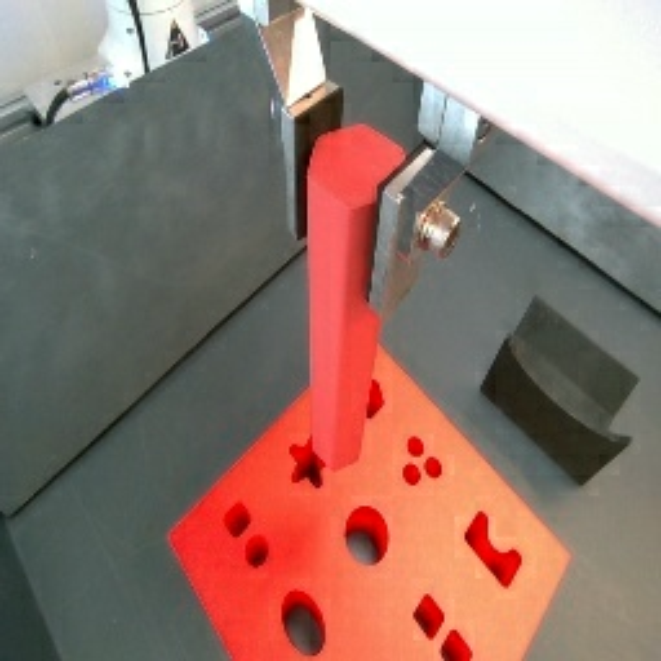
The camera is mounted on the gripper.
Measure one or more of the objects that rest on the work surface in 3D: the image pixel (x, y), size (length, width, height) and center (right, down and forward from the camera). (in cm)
1. black curved block: [548, 378]; [11.7, 10.7, 6.4]; [24.1, 3.8, 42.2] cm

